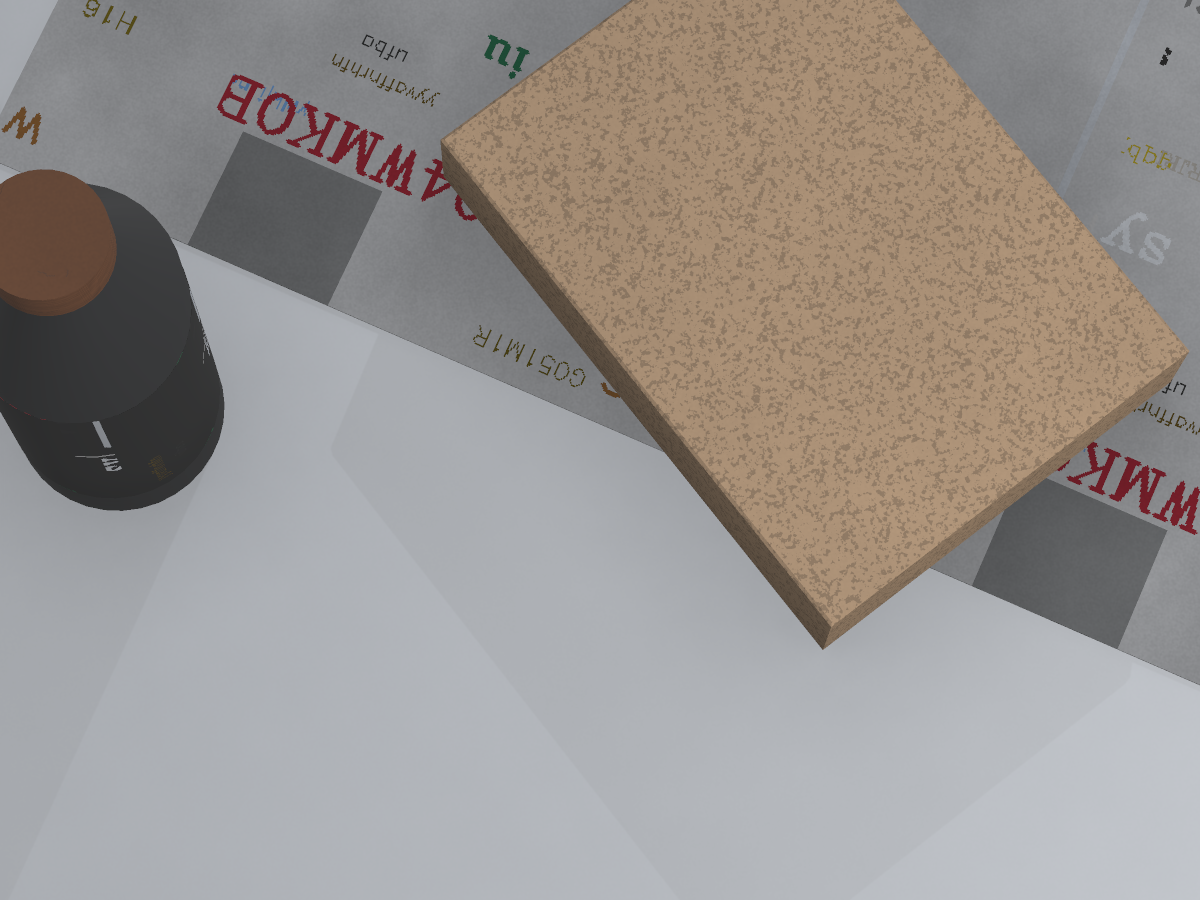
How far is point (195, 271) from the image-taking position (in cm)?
101.5

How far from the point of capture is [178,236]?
1016 mm

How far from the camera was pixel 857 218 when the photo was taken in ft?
3.233

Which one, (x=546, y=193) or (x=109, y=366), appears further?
(x=546, y=193)

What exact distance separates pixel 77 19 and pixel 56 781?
0.667 feet

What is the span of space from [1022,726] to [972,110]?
0.157 meters

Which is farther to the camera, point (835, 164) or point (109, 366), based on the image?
point (835, 164)

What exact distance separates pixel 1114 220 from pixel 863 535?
0.393 ft

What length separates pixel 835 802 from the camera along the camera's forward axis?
0.984m

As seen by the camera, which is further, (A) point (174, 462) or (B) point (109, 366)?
(A) point (174, 462)

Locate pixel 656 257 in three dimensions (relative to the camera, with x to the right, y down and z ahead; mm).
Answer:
(14, -49, 982)

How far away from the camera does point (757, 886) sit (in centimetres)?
97.9

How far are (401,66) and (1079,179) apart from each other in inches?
7.13

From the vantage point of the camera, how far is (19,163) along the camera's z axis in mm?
1021

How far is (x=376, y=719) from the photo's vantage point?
98.8cm

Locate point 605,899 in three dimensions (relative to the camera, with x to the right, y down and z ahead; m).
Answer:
(0.001, 0.113, 0.978)

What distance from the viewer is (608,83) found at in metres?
0.993

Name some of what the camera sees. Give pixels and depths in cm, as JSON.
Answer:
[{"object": "bottle", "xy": [101, 345], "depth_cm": 88.0}]
